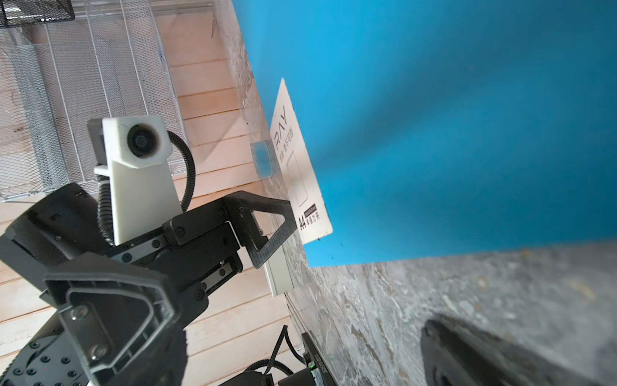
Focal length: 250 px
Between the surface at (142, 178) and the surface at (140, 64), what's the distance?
about 47.8 cm

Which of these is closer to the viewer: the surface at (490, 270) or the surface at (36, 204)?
the surface at (490, 270)

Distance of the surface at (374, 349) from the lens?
about 15.7 cm

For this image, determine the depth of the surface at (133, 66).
about 51.2 cm

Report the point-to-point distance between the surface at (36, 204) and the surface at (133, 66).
about 45.3 cm

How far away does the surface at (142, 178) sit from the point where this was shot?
about 17.2 cm

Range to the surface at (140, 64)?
about 51.0 cm

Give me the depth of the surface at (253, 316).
about 63.4 cm

